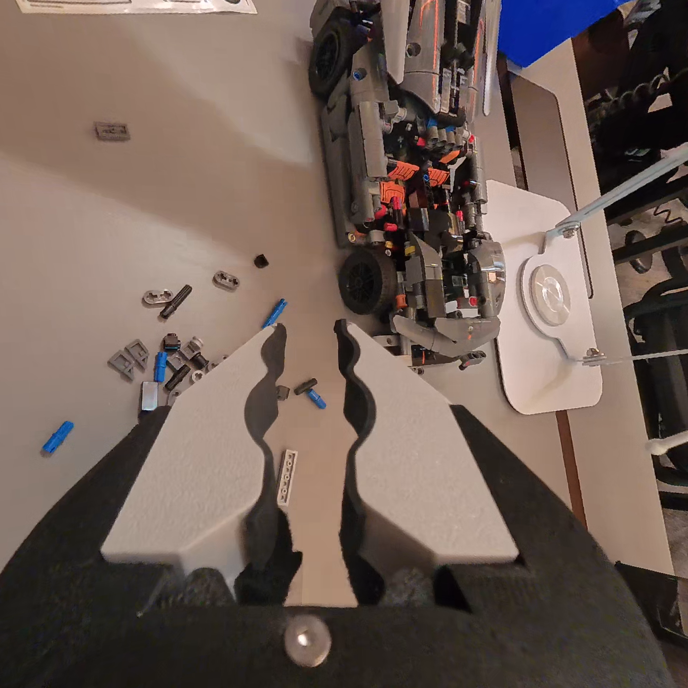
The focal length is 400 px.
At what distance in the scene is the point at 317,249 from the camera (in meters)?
0.282

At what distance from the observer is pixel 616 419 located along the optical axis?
0.466m

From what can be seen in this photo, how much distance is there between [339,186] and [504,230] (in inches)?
7.83

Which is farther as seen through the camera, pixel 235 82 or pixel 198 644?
pixel 235 82

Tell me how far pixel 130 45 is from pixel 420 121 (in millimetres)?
183

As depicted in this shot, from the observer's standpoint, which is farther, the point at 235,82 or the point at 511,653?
the point at 235,82

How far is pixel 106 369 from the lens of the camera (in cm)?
19.3

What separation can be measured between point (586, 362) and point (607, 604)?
409 mm

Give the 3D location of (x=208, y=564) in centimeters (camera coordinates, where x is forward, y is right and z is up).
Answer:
(6.1, -2.2, -3.6)

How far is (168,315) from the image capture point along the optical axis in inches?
8.34

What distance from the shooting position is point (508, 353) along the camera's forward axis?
0.375m

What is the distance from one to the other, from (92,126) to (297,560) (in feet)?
0.889

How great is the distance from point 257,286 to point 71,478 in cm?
14.5

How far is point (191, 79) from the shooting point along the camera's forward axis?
0.252 metres

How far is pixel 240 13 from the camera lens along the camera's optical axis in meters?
0.283

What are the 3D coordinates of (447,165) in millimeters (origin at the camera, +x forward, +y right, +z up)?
(321, 76, 136)

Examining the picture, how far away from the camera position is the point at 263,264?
0.251 m

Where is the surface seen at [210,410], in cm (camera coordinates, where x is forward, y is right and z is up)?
(8.9, -3.1, -1.5)

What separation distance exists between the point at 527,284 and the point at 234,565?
397mm

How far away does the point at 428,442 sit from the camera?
8.5 centimetres
